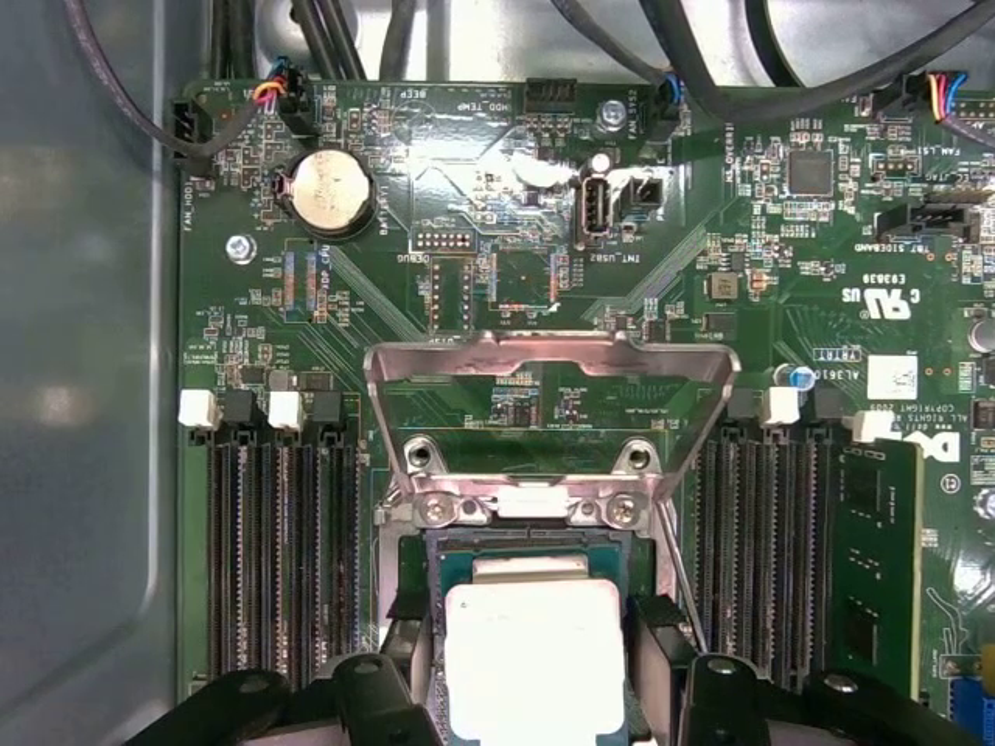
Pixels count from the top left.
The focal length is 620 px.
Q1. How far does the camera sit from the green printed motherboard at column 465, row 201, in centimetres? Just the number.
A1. 15.9

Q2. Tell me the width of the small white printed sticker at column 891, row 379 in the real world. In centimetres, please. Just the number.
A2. 1.4

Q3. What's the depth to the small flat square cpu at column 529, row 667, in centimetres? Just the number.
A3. 14.0

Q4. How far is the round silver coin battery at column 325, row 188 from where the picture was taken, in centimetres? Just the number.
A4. 15.3

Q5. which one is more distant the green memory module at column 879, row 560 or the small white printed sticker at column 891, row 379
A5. small white printed sticker

